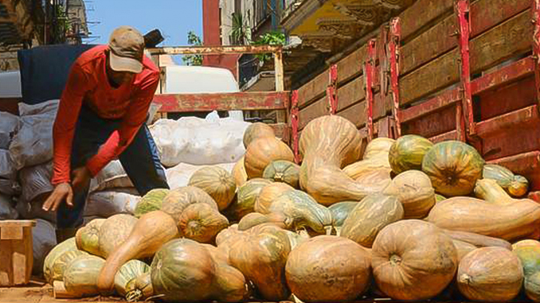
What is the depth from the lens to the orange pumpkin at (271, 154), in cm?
616.8
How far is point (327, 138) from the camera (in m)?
5.734
